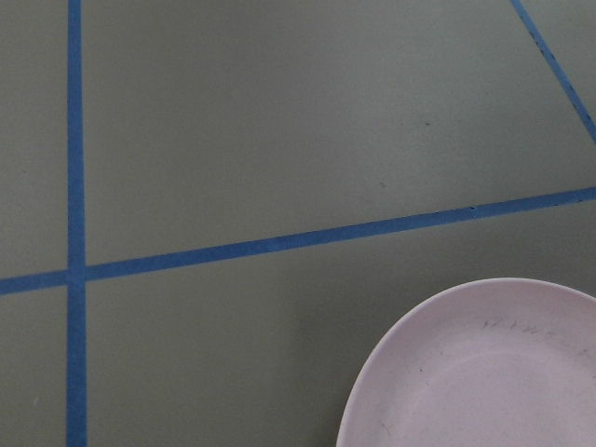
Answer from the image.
I want to know how far pixel 179,155 is from the camera. I need it in metres. No need to be exact.
Somewhere near 0.30 m.

Depth estimate for pixel 525,148, please. I need it in metres. No need to be exact.
The camera is 0.34 m from pixel 525,148.

Does pixel 101,213 fall at a range of less than 0.5 m from the camera?
yes

Between pixel 179,155 and pixel 101,213, how far is it (metres)? No need to be exact.
About 0.07 m apart.

How much distance separates the camera from pixel 271,410 (metres)? No need to be exact.
I'd estimate 0.24 m.

Estimate how far from the lens pixel 104,356 is. I need it in metres. No need to be exact.
Maybe 0.24 m.

